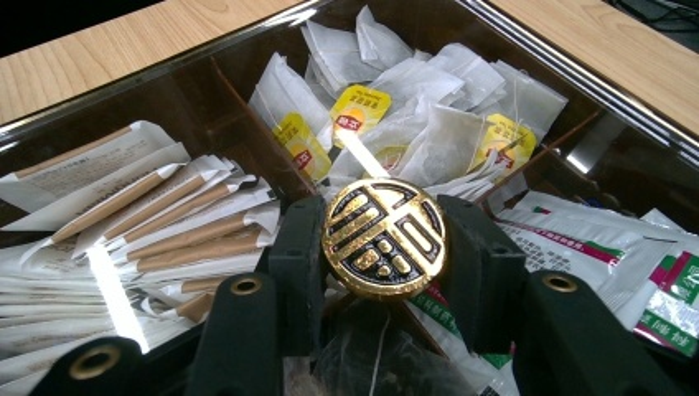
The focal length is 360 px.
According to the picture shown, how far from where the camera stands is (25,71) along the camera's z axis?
23.8 cm

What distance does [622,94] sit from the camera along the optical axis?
0.145 meters

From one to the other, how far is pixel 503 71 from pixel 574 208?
0.072m

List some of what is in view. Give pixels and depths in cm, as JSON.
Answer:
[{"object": "round gold-and-black disc", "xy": [384, 238], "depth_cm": 8.8}]

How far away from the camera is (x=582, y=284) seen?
0.218ft

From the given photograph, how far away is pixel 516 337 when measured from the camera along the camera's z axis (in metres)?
0.073

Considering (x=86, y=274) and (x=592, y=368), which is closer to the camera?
(x=592, y=368)

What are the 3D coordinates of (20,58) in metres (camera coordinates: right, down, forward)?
(-0.225, -0.095, 0.245)

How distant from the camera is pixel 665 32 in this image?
1.300 m

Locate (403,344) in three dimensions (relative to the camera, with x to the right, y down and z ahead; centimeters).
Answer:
(1.6, 4.3, 10.6)

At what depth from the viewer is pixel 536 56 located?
0.167 meters

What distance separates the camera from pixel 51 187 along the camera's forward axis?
0.465ft

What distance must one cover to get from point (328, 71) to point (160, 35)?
162 mm

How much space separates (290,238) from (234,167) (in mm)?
96

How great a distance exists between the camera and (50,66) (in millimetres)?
241

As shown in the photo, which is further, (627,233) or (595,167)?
(595,167)

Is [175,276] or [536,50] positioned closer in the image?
[175,276]

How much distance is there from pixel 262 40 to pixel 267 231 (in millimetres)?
97
